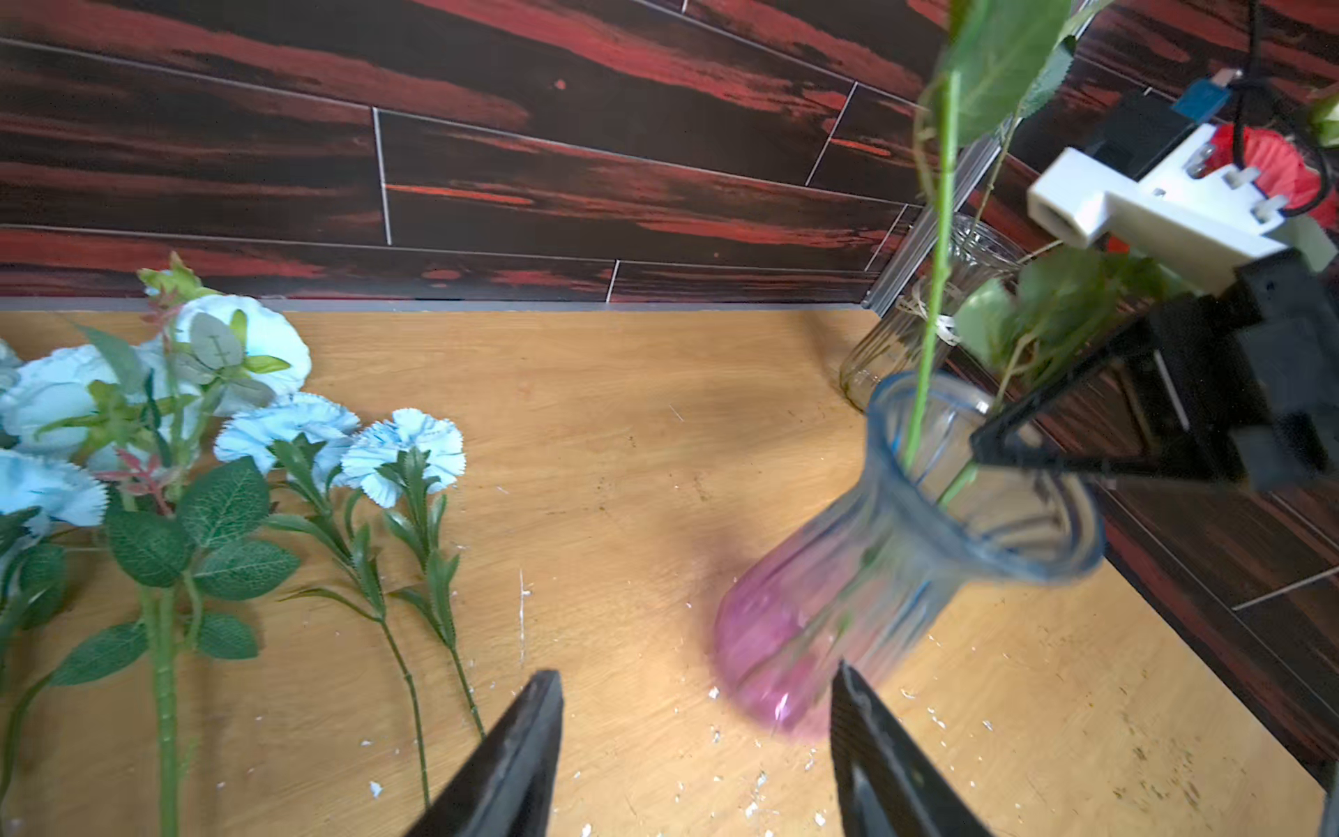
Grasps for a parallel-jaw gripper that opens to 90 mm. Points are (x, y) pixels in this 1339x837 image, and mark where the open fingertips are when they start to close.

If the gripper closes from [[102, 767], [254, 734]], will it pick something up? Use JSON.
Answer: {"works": true}

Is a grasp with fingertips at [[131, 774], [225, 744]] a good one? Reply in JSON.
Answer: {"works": true}

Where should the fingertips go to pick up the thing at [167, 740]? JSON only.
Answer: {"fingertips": [[129, 799], [230, 702]]}

